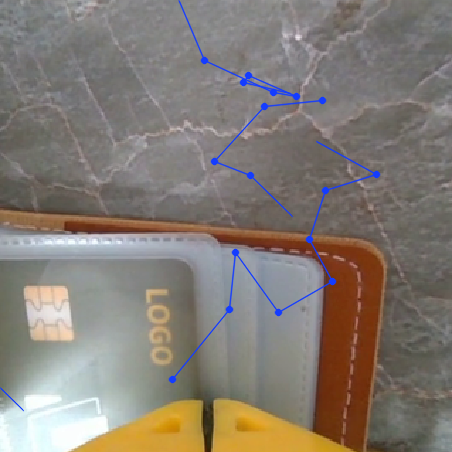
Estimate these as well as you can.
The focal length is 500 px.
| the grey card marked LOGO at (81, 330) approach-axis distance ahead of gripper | 6 millimetres. |
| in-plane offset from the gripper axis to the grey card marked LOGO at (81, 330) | Left by 25 millimetres, up by 17 millimetres. |
